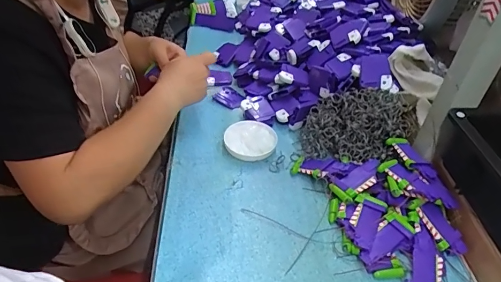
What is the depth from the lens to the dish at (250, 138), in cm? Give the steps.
Edge pixels: (223, 140), (277, 140)
Real size across the view ≈ 9.6 cm
Size in the image = 277 − 223 = 54 px
Focal length ≈ 380 px
Distance = focal length × real size ÷ size in the image = 380 × 9.6 ÷ 54 = 67.6 cm
